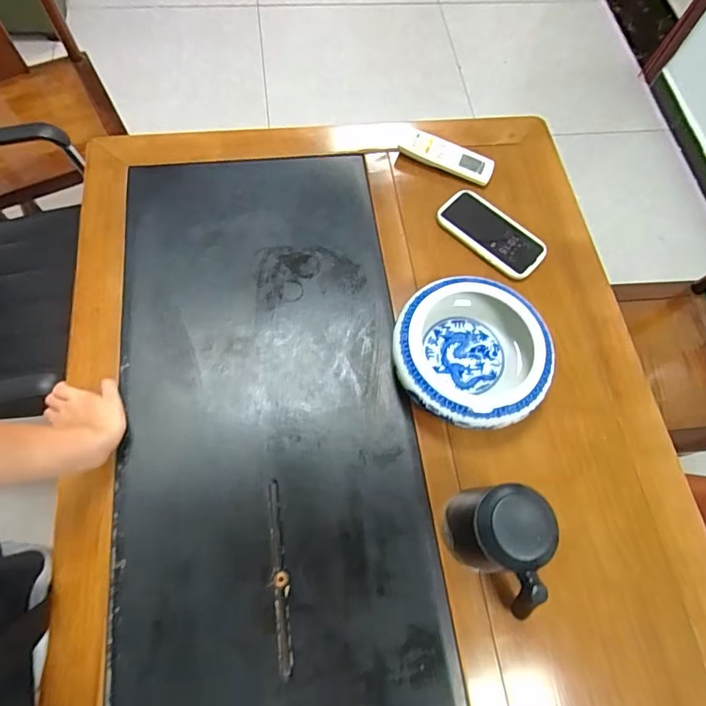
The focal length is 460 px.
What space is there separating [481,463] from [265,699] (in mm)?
352

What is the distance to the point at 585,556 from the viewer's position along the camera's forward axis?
1.750 ft

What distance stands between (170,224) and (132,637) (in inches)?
20.82

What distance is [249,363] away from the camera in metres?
0.626

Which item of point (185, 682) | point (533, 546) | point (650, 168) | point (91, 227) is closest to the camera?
point (533, 546)

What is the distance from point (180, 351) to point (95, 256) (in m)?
0.194

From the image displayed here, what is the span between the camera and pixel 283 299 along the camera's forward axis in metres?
0.661

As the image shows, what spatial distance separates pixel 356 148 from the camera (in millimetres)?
751

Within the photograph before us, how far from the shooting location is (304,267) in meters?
0.675

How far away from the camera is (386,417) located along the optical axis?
600 mm

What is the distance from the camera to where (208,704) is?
1.572ft

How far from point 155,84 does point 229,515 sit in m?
1.767

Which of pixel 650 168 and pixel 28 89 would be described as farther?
pixel 650 168

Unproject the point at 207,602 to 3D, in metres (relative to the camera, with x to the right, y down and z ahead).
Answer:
(-0.162, 0.278, 0.513)

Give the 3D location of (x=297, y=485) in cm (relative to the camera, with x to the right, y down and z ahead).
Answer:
(-7.0, 16.5, 57.3)

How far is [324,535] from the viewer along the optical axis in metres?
0.551

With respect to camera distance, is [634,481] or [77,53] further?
[77,53]

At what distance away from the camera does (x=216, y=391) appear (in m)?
0.605

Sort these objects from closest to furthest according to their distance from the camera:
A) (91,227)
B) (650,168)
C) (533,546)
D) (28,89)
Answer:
(533,546)
(91,227)
(28,89)
(650,168)

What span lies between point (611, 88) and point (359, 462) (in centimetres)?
180.5

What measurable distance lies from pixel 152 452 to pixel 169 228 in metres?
0.327

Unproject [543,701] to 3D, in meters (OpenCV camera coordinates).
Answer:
(0.201, 0.366, 0.484)

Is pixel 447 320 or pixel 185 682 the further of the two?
pixel 447 320
